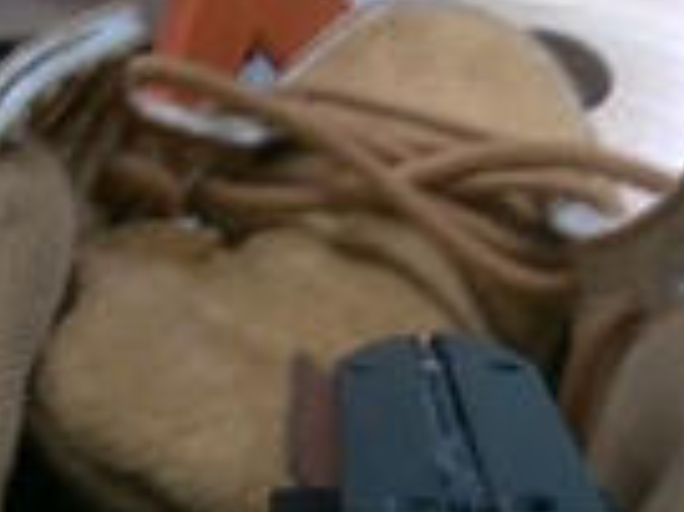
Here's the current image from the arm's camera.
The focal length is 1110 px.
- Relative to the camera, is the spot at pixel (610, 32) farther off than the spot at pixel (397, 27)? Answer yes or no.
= Yes
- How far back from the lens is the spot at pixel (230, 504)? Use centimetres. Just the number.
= 11.0
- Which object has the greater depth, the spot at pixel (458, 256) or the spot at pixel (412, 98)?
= spot at pixel (412, 98)
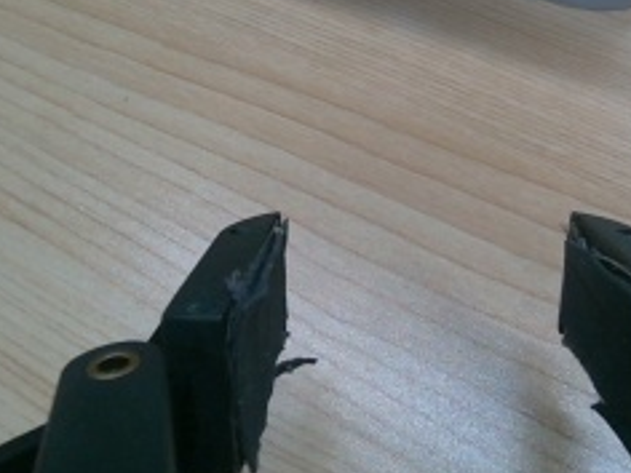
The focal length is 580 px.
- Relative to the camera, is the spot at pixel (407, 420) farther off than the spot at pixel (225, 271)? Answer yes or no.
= Yes
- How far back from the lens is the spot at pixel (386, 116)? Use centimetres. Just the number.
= 16.5
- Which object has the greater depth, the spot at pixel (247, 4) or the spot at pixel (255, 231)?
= spot at pixel (247, 4)
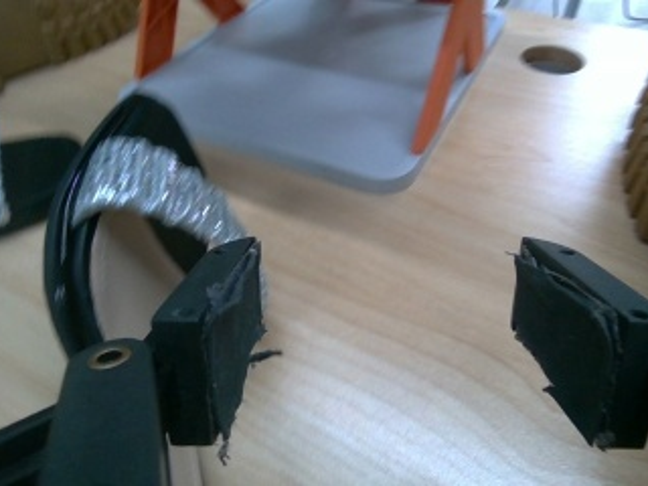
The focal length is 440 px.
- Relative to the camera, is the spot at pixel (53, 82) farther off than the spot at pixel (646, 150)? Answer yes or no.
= Yes
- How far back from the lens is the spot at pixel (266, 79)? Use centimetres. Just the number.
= 34.7
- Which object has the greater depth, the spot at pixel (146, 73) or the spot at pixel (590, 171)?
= spot at pixel (146, 73)
